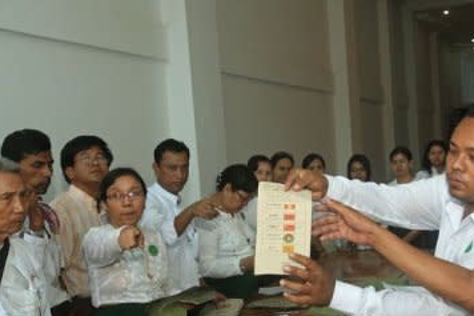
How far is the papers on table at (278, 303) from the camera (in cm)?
316.0
